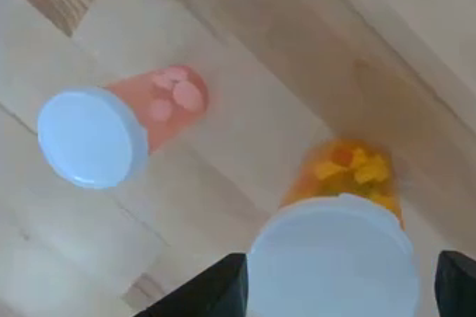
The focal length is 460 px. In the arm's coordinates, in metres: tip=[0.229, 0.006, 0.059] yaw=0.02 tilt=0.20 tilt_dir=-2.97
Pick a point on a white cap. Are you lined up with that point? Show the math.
White cap: at (330, 274)
Spot straight below the gripper: (343, 262)
Gap right in the picture ~ -0.003 m
Gap up in the picture ~ -0.004 m
Picture right, in the arm's axes = (cos(yaw), sin(yaw)) = (cos(0.02), sin(0.02)) = (1.000, 0.020)
Picture up, in the arm's axes = (-sin(yaw), cos(yaw)) = (-0.020, 1.000)
Move = gap right * picture right + gap up * picture up = -0.003 * (1.000, 0.020) + (-0.004) * (-0.020, 1.000) = (-0.003, -0.004) m
Goal = tip + move = (0.229, 0.006) + (-0.003, -0.004) = (0.226, 0.002) m
Distance to move = sqrt((-0.003)**2 + (-0.004)**2) = 0.005 m
Lined up (within 0.02 m)? 0.005 < 0.02, so yes
